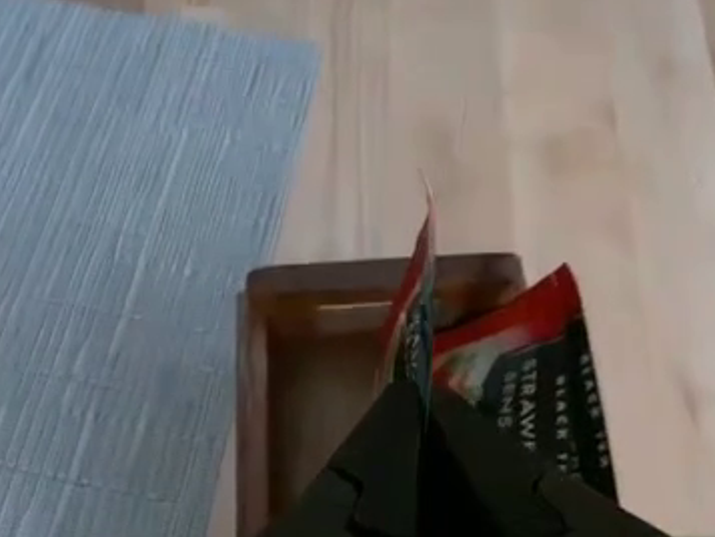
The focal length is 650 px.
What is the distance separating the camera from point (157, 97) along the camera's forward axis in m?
0.258

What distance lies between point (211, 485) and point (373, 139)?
0.454 ft

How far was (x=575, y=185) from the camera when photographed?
0.245 meters

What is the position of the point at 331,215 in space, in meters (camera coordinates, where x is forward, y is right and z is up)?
(0.238, -0.009, 0.019)

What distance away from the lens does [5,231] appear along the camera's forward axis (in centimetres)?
23.3

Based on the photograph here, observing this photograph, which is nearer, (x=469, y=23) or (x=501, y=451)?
(x=501, y=451)

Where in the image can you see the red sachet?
(415, 295)

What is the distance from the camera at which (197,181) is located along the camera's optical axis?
9.56 inches

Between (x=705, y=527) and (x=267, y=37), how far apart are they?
24.0 centimetres

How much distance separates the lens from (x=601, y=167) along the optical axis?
24.8cm

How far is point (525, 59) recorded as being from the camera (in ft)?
0.881

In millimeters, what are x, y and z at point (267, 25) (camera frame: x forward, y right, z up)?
(274, -37, 101)

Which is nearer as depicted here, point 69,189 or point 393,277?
point 393,277

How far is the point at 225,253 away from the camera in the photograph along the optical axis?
0.758 ft

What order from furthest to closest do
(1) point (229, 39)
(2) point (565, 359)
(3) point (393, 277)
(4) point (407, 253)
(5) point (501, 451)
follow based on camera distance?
(1) point (229, 39)
(4) point (407, 253)
(3) point (393, 277)
(2) point (565, 359)
(5) point (501, 451)

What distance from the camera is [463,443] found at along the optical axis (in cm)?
8.0

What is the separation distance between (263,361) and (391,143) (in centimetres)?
11.7

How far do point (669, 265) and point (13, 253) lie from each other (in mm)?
235
